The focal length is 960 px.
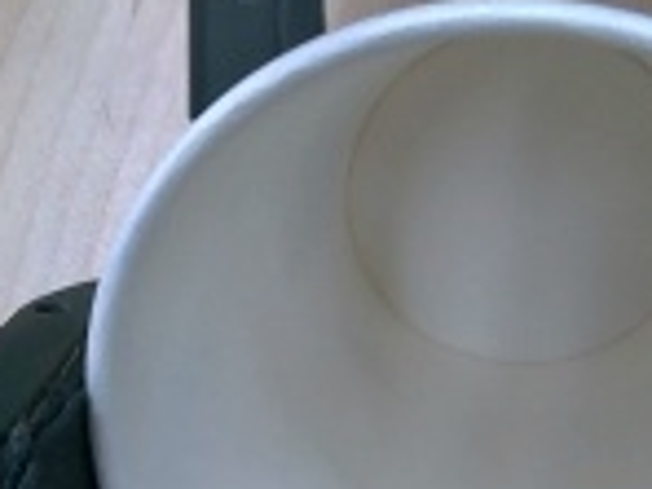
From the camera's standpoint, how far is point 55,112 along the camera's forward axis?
7.78 inches

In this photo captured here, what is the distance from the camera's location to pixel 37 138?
19.6 centimetres

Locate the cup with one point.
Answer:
[530,438]

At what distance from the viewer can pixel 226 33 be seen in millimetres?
102

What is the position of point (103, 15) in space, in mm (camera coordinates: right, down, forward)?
(-46, -47, 206)

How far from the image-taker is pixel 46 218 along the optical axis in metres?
0.190

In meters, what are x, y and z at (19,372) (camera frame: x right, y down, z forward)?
(-0.024, 0.010, 0.077)

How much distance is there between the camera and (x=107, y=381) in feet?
0.255

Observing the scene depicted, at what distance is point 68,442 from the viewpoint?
0.076 metres

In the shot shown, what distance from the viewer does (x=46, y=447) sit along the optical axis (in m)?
0.072

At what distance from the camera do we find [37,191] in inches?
7.54
